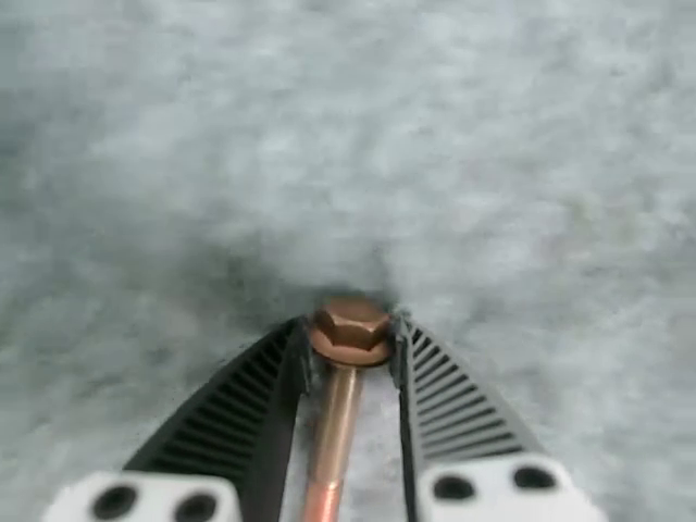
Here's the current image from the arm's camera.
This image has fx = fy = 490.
Please tell me the depth of the point at <421, 215> as seen from the camera. Measure in millimetres.
Answer: about 113 mm
Taking depth into account, what's the distance between the point at <30, 460> and the bolt seen at <334, 425> (millimetres)?
Answer: about 84 mm
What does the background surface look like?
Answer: Mottled grey, with lighter and darker patches
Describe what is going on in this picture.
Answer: A gripper with two dark, ribbed fingers holds a copper-coloured bolt by its flanged hex head. The bolt's shank points toward the bottom of the picture, and white parts with dark round holes show at the base of the fingers. Behind it all is a mottled grey surface.
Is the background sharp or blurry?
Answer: Blurry
Is the gap between the camera and the point at <496, 386> smaller than 300 mm? Return a boolean.
Answer: true
